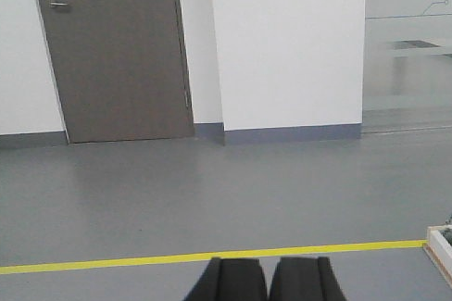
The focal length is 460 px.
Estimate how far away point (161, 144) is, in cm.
326.2
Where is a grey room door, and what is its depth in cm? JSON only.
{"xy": [111, 54], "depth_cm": 314.4}
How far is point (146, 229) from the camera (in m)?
2.094
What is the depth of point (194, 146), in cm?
317.6
